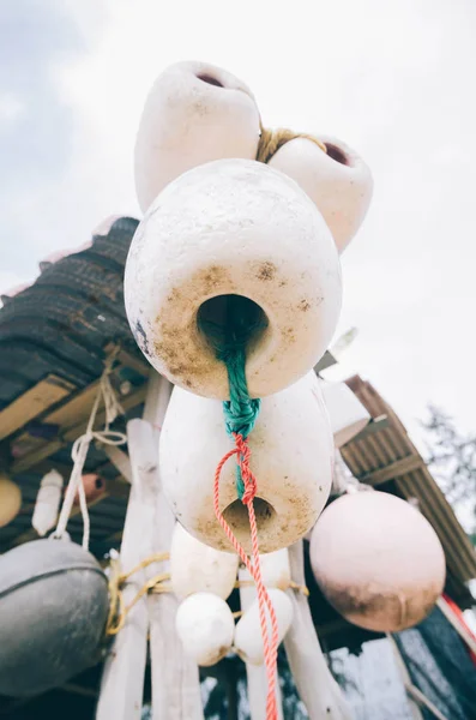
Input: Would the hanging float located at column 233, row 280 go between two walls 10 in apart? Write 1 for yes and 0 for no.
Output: 1
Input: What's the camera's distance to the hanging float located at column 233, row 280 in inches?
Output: 15.4 in
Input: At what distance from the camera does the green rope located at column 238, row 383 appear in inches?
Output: 16.7 in
